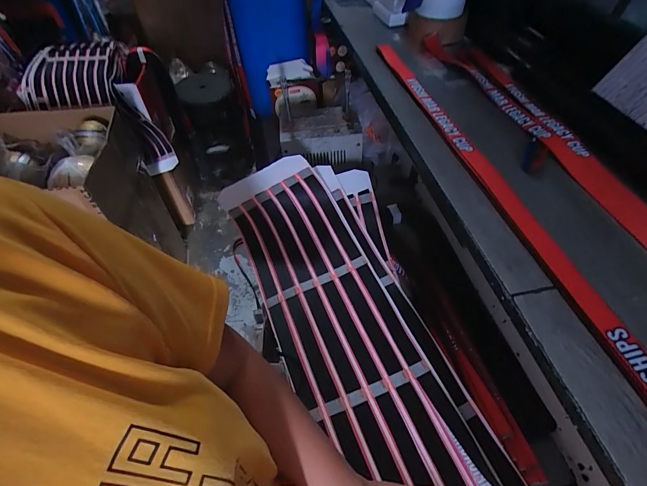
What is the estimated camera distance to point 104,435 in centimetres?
17.6

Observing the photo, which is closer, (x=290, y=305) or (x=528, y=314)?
(x=528, y=314)

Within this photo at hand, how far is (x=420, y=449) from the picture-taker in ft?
1.53

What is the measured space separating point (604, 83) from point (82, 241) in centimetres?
55.6

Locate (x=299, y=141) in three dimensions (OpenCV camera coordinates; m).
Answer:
(-0.052, -0.216, 0.729)

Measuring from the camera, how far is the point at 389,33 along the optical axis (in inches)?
27.22

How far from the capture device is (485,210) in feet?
1.14

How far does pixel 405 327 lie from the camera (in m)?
0.57

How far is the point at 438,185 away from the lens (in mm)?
377

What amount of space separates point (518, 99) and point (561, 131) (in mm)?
86

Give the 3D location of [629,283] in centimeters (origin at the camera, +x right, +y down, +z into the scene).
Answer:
(27.3, 3.6, 30.6)

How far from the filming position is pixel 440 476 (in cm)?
44.4

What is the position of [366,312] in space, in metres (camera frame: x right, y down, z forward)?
(0.076, 0.120, 0.598)

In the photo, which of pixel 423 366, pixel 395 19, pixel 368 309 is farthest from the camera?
pixel 395 19

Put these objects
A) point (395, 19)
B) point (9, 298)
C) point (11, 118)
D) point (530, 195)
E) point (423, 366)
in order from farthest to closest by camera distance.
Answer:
point (11, 118) > point (395, 19) > point (423, 366) > point (530, 195) > point (9, 298)

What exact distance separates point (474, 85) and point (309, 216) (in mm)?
369

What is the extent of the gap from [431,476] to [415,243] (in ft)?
1.29

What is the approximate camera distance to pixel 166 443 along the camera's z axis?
0.19m

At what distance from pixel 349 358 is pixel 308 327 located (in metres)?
0.10

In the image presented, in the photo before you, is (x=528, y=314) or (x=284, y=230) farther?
(x=284, y=230)

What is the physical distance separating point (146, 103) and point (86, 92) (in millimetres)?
231

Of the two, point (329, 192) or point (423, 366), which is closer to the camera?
point (423, 366)

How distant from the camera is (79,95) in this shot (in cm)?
136.1
